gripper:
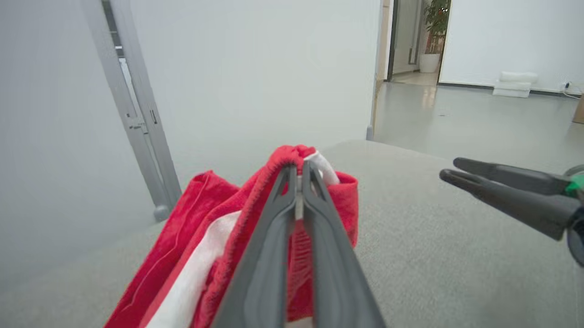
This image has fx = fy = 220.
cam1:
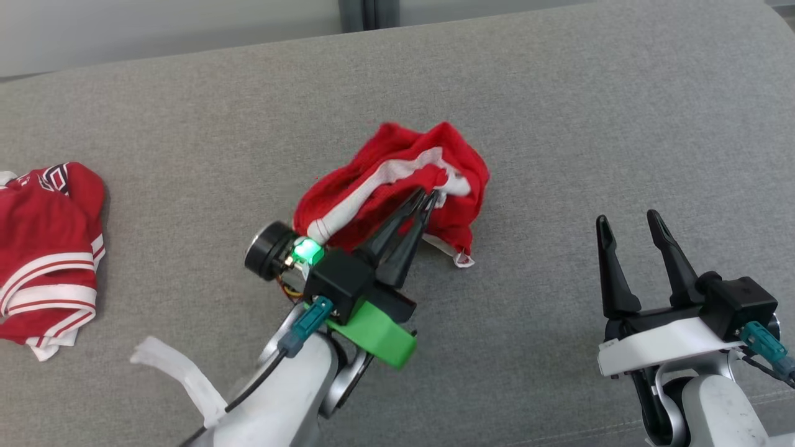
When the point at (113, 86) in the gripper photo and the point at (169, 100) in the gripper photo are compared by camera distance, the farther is the point at (169, 100) in the gripper photo.
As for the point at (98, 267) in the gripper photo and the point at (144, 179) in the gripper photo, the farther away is the point at (144, 179) in the gripper photo.
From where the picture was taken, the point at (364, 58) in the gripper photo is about 39.7 in away.
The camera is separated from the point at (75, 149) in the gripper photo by 18.4 in.
